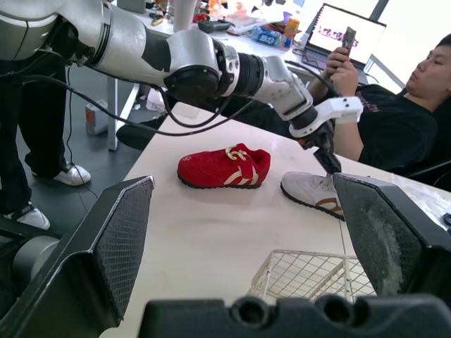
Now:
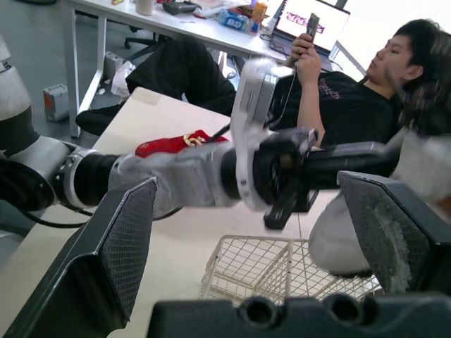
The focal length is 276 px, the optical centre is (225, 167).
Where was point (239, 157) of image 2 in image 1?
moved
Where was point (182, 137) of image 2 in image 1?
[223, 150]
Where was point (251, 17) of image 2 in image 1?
[284, 33]
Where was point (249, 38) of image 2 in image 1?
[281, 53]
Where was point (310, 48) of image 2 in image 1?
[346, 61]
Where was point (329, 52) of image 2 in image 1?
[364, 65]
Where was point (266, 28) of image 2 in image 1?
[299, 43]
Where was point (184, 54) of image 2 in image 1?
hidden
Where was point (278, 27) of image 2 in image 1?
[311, 41]
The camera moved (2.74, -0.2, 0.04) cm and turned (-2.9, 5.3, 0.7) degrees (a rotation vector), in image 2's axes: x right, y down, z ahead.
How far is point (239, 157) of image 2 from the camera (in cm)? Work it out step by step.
In image 1: it moved, so can't triangulate
Depth ≈ 20.6 cm
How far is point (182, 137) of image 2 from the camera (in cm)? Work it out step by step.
In image 1: (223, 150)
Lens distortion: small
With the camera's turn undone = (223, 150) rotated by (2.9, -5.3, -0.7) degrees = (197, 136)
Shift in x = 197 − 182 = 15 px
Pixels from centre = 197 − 225 = -28 px
Depth = (focal length × move right − pixels from centre × move ahead) ÷ shift = (276 × 2.74 − (-28) × 0.04) ÷ 15 = (756.24 − (-1.12)) ÷ 15 = 757.36 ÷ 15 = 50.5 cm
